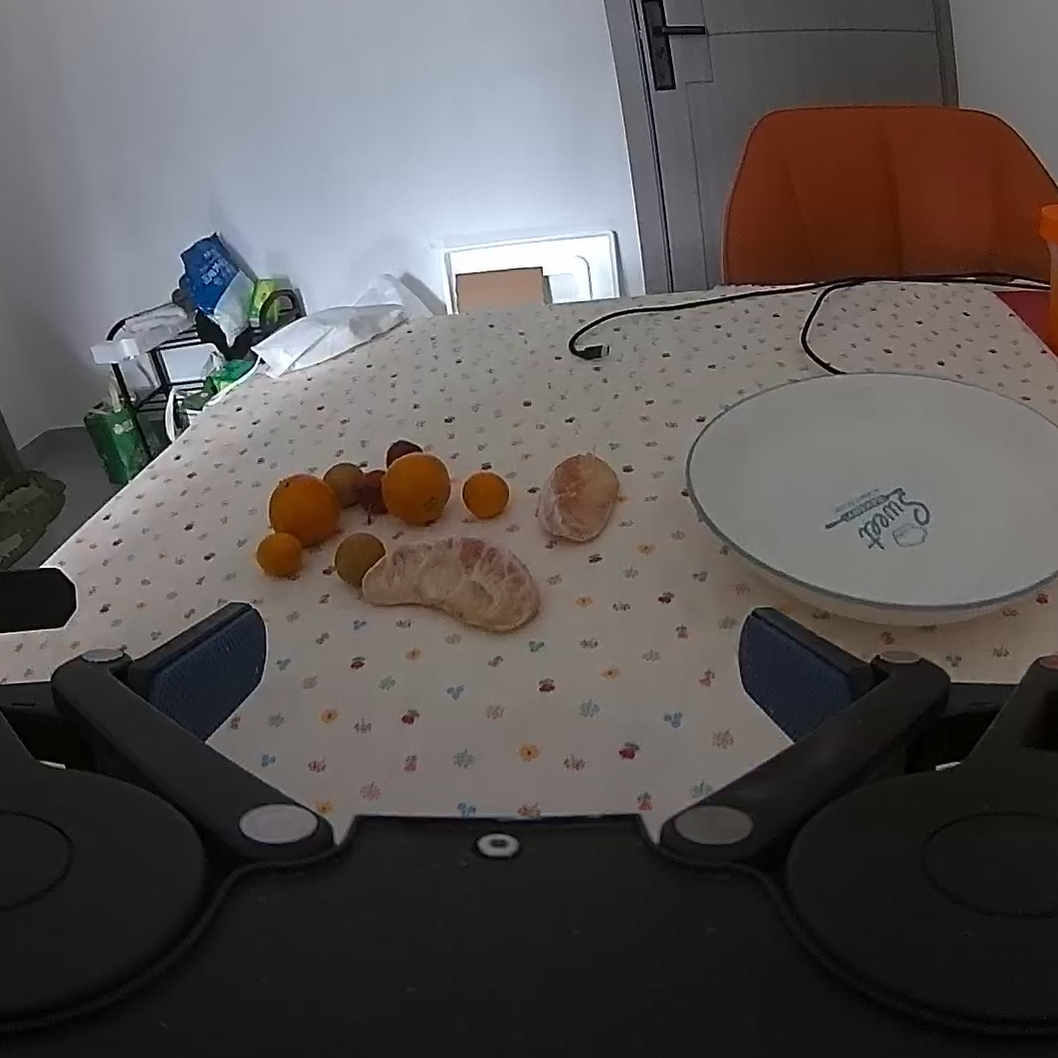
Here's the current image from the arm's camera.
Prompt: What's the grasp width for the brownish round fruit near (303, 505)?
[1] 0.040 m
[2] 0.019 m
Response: 1

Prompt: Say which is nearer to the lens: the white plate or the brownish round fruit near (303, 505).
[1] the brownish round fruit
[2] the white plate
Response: 2

